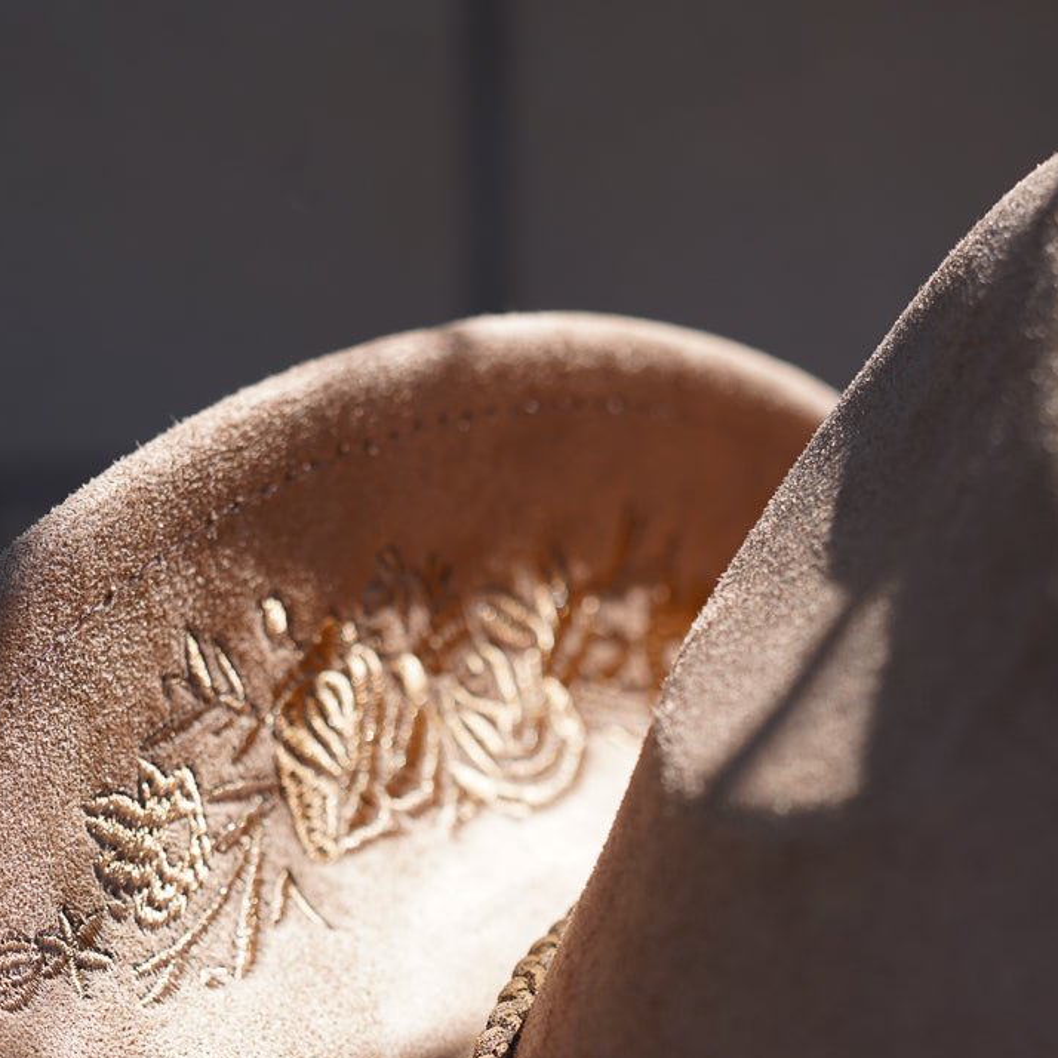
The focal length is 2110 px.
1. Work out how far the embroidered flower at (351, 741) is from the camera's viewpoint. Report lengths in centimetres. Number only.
26.5
